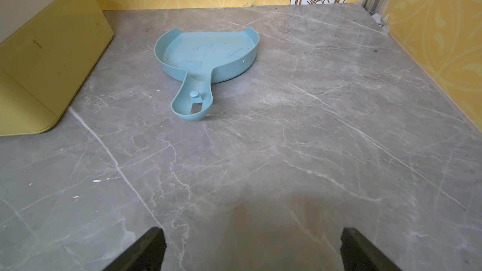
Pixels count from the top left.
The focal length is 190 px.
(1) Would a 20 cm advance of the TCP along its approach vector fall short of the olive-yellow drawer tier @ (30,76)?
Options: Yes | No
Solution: No
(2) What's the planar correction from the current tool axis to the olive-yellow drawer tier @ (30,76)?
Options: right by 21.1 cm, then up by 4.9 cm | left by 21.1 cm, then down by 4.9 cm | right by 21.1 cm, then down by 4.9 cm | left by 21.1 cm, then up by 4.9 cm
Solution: left by 21.1 cm, then up by 4.9 cm
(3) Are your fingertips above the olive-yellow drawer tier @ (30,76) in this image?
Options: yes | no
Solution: no
